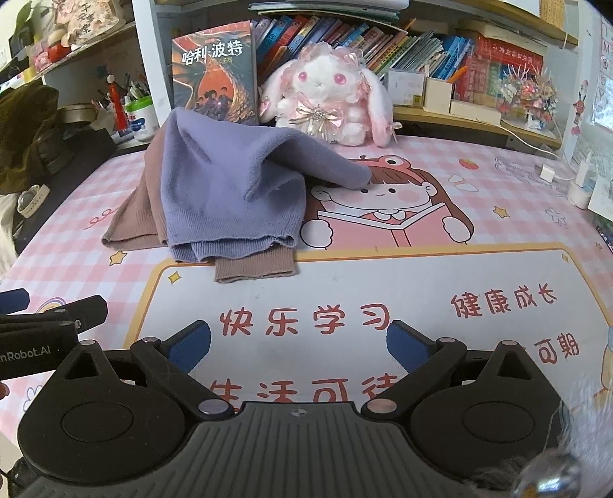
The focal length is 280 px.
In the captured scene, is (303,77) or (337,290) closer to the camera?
(337,290)

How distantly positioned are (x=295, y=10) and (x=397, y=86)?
0.823 feet

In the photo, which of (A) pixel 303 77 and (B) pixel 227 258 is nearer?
(B) pixel 227 258

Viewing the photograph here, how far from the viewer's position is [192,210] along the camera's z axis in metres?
0.293

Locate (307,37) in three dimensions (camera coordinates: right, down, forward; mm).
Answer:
(21, -424, 441)

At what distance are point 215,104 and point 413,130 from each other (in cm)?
38.3

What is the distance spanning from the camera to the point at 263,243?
0.266 metres

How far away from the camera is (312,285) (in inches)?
9.65

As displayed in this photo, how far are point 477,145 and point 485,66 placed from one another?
19.6 centimetres

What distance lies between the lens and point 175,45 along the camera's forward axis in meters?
0.395

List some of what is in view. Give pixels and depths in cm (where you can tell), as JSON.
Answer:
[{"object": "white printed panel", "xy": [421, 290], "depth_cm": 23.1}, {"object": "brown cuff", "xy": [254, 268], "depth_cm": 25.5}, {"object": "brown knit garment", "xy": [141, 214], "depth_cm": 32.0}, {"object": "charger", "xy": [548, 172]}, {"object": "purple knit garment", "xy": [229, 199], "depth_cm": 31.0}]

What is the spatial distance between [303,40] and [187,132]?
359 millimetres

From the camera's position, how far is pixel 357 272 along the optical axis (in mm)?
251

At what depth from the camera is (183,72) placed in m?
0.421

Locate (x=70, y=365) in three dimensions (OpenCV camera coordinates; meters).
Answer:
(-0.064, 0.031, 0.058)

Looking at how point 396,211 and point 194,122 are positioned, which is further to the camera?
point 396,211

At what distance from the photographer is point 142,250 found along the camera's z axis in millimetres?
295

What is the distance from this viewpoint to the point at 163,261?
28.0cm
